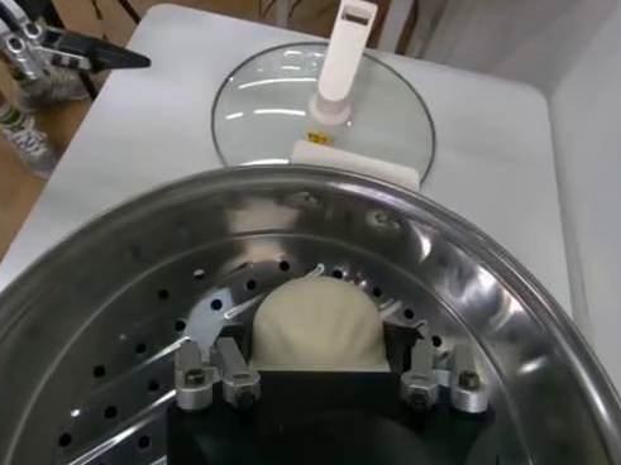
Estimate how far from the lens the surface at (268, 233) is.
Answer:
~26.4 centimeters
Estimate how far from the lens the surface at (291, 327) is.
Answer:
~22.6 centimeters
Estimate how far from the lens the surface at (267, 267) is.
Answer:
~26.7 centimeters
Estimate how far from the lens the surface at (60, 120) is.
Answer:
~139.7 centimeters
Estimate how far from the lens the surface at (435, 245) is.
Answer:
~22.9 centimeters
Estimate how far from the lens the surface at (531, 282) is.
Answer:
~19.8 centimeters
